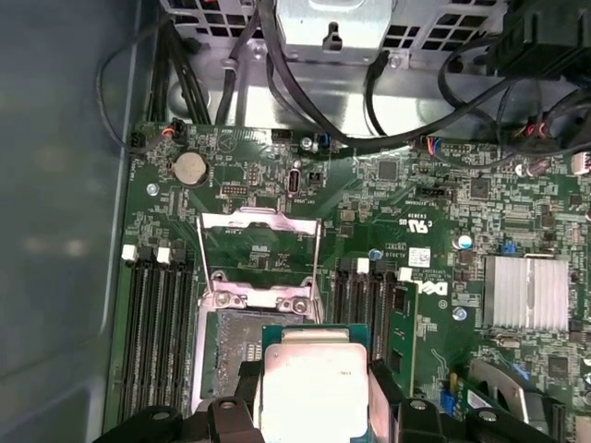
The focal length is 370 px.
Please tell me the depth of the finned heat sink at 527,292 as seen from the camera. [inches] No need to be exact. 8 in
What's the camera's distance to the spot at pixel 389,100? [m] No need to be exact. 0.25 m
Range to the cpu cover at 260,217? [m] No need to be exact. 0.22 m
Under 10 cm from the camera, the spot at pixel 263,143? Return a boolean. False
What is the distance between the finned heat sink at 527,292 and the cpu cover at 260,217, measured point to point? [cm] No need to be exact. 16 cm
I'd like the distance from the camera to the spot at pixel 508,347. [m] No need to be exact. 0.22 m
